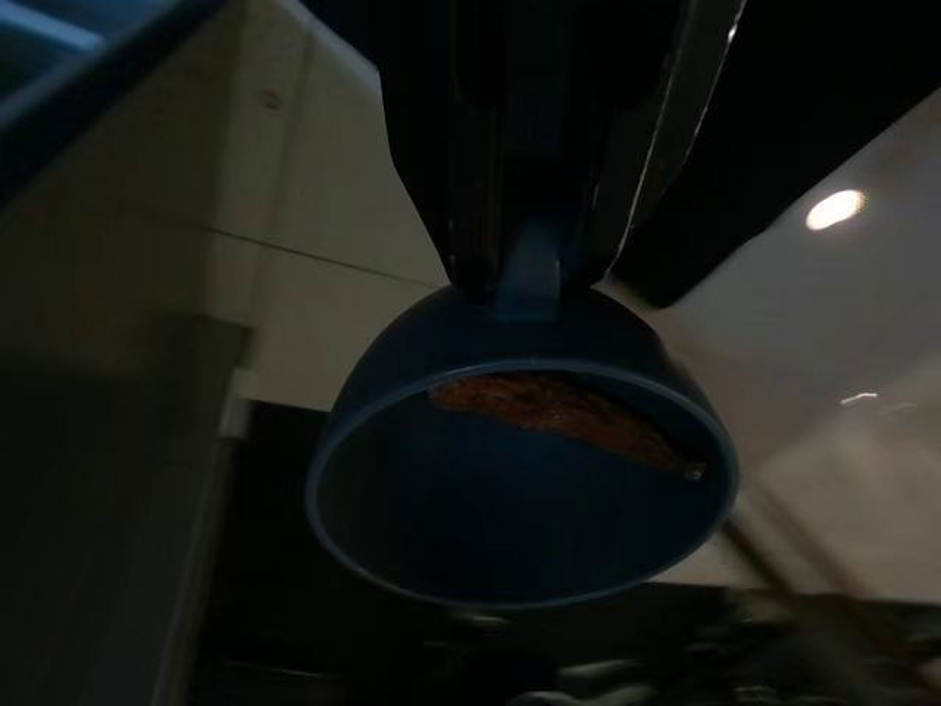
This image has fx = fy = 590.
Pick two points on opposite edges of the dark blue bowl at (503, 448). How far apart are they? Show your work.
True span ~ 7.6 cm
Edges: (320, 447), (733, 451)
Apparent span = sqrt((733 - 320)**2 + (451 - 447)**2) = 413 px
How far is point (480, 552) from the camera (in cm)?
15.9
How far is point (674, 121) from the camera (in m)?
0.065
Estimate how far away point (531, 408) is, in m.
0.125
